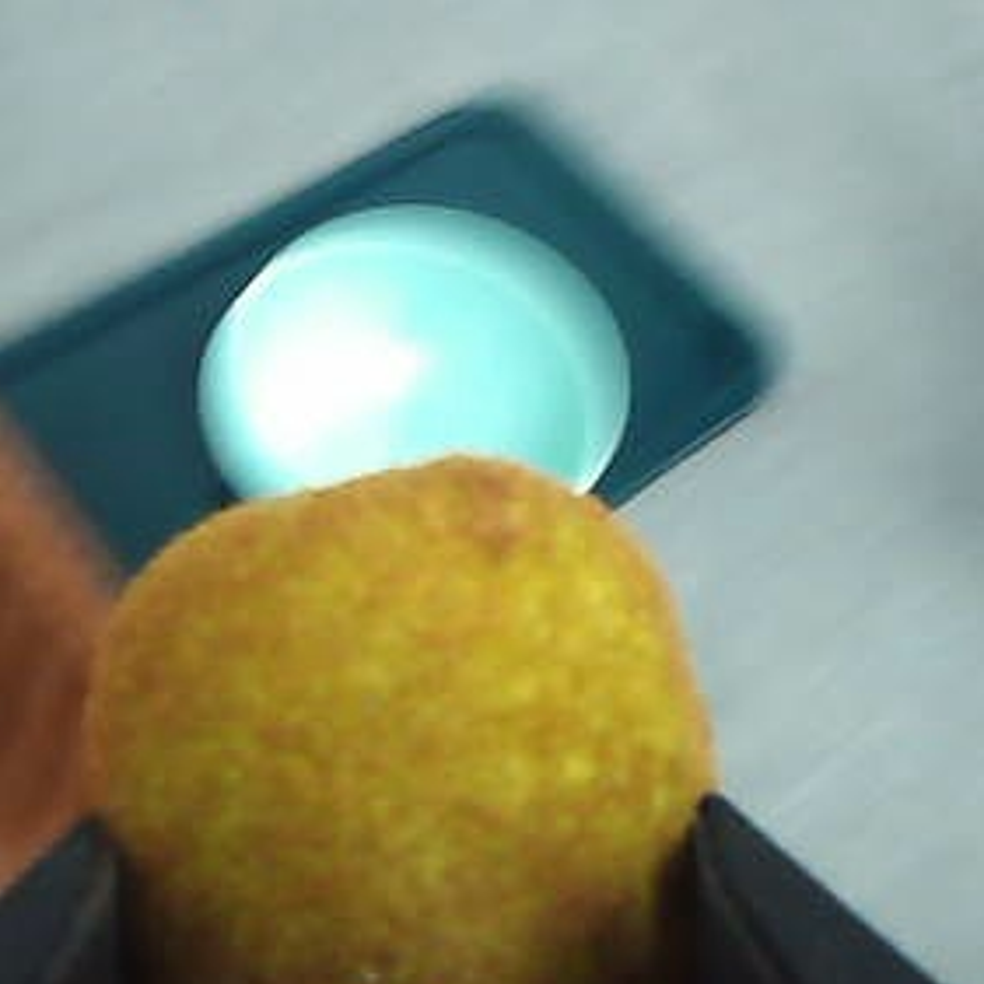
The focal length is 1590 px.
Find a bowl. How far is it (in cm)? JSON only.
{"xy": [414, 348], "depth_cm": 53.3}
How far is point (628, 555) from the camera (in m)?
0.123
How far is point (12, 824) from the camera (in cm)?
43.9
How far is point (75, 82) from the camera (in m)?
0.595
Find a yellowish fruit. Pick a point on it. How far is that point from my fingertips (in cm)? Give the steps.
Where the fingertips would meet: at (427, 853), depth ≈ 12.3 cm
Yellowish fruit: at (407, 859), depth ≈ 10.2 cm
Forward = object depth − fingertip depth = 10.2 − 12.3 = -2.1 cm
Right of the fingertips ≈ -0.1 cm
Down from the fingertips ≈ -0.5 cm
Total distance = √(forward² + right² + down²) = √((-2.1)² + (-0.1)² + (-0.5)²) = 2.2 cm
